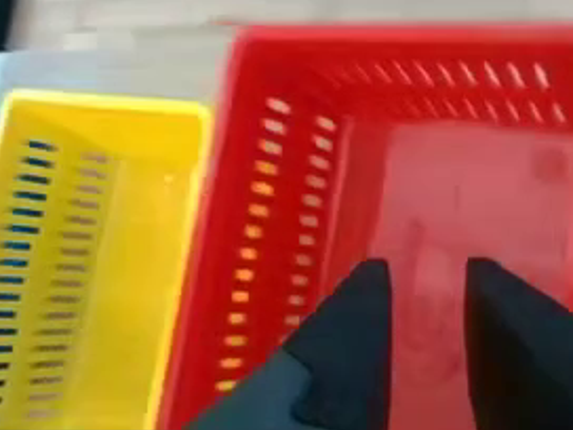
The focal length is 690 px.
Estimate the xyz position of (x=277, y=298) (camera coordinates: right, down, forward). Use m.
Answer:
(-0.002, 0.029, 0.245)

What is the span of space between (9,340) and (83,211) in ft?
0.202

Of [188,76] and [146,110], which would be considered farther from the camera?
[188,76]

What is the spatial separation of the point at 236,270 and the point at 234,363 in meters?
0.031

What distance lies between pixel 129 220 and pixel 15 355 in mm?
73

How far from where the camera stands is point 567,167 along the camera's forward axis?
22.1 centimetres

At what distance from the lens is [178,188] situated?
1.015 ft

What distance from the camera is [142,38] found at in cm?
56.7

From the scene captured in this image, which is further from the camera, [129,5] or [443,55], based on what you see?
[129,5]

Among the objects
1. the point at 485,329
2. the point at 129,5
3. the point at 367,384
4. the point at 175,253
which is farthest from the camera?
the point at 129,5

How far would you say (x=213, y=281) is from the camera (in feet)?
0.731

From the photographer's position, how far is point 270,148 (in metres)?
0.231

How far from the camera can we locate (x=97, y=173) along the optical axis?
322 millimetres

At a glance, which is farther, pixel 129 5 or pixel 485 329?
pixel 129 5

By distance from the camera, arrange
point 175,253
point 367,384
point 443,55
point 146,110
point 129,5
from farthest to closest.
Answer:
point 129,5 → point 175,253 → point 146,110 → point 443,55 → point 367,384

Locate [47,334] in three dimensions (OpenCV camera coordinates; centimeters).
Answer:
(-10.4, 5.2, 31.8)

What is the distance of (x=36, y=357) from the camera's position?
316 mm

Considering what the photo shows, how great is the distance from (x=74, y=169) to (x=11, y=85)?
0.130 m

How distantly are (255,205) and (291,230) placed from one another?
0.021m

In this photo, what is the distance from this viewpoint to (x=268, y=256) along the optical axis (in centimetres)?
23.9

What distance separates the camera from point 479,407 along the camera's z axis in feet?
0.307

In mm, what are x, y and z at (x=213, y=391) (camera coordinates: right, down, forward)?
(-23, 56, 229)
